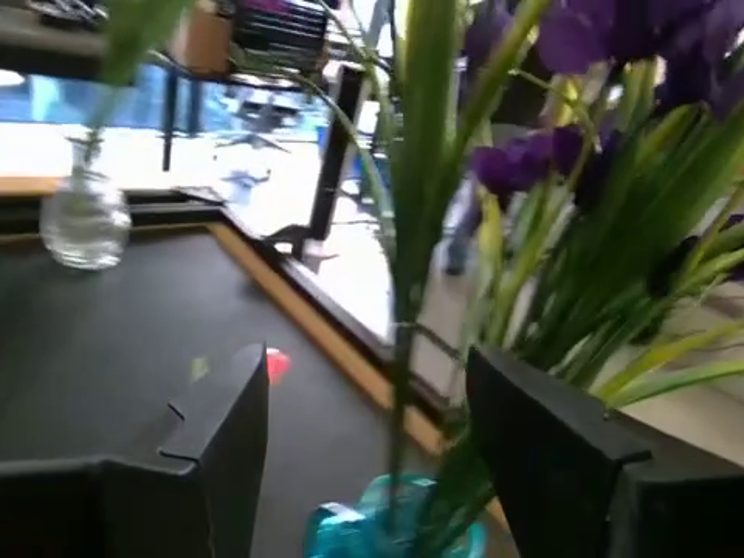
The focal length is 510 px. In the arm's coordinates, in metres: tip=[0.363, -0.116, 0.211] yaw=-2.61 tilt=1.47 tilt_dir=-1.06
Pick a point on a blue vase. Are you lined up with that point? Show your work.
Blue vase: pixel (347, 535)
Going straight down, the gripper lands: below the image
Offset right in the image ~ 0.019 m
Offset up in the image ~ 0.046 m
Image right, in the arm's axes = (cos(yaw), sin(yaw)) = (cos(-2.61), sin(-2.61)) = (-0.862, -0.507)
Image up, in the arm's axes = (-sin(yaw), cos(yaw)) = (0.507, -0.862)
Move = offset right * image right + offset up * image up = 0.019 * (-0.862, -0.507) + 0.046 * (0.507, -0.862) = (0.007, -0.049) m
New position = tip + move = (0.363, -0.116) + (0.007, -0.049) = (0.370, -0.165) m
Length of the move = sqrt(0.007**2 + (-0.049)**2) = 0.049 m
Lined up (within 0.02 m)? 0.049 >= 0.02, so no
